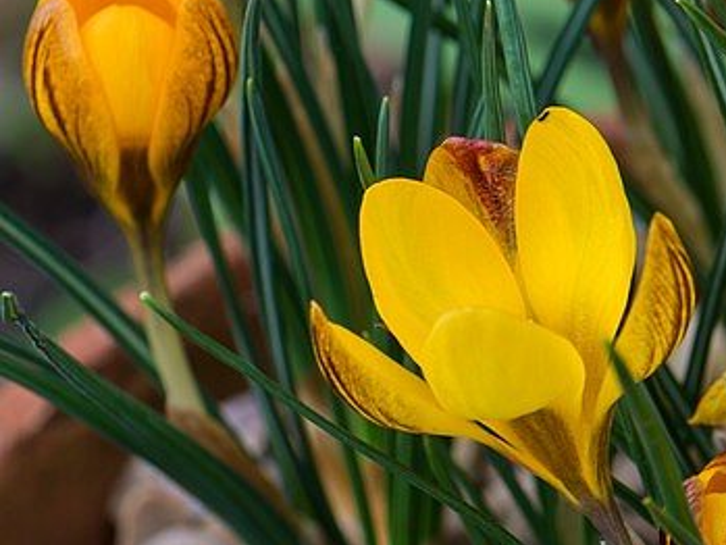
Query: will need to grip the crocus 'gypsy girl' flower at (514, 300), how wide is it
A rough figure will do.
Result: 4 cm
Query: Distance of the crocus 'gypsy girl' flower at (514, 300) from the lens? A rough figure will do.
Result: 41 cm
